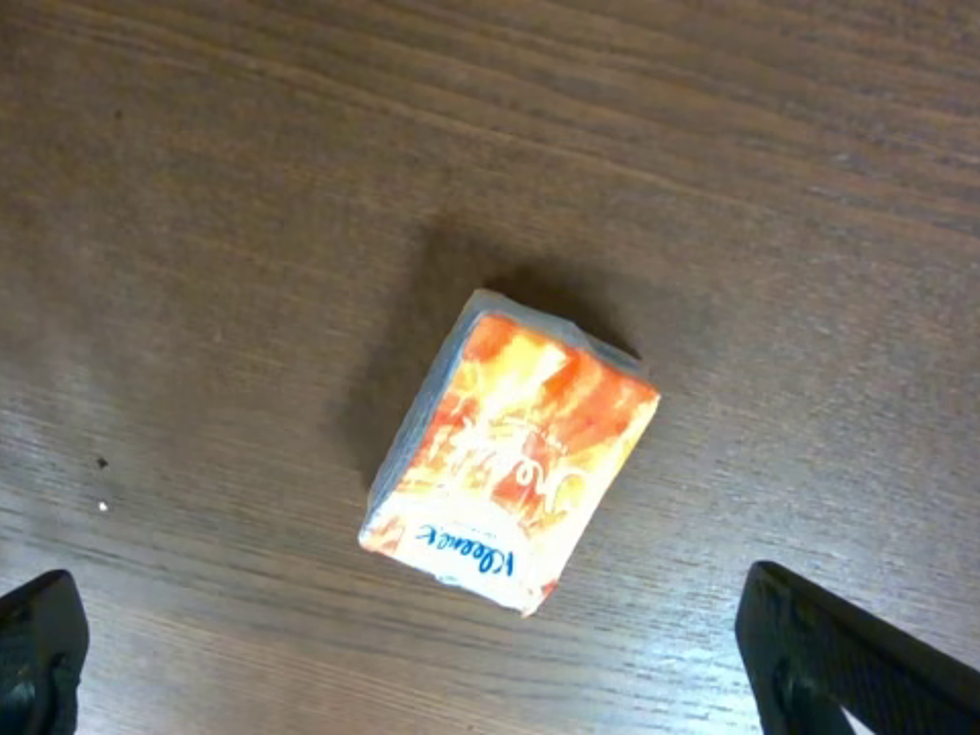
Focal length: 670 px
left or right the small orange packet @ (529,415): right
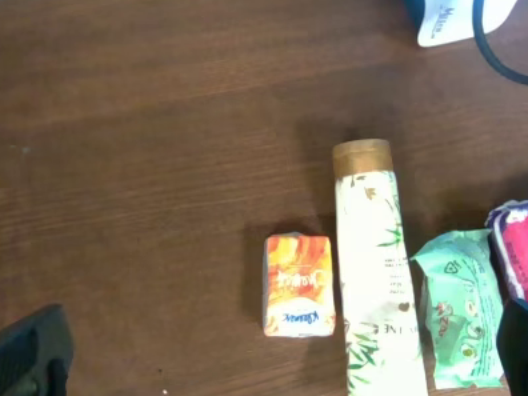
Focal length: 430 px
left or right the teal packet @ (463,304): right
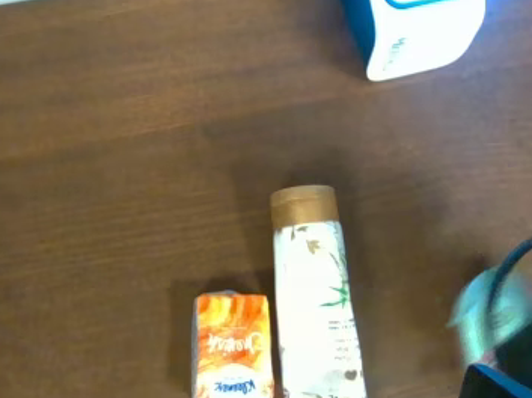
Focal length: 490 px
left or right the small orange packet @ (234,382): right
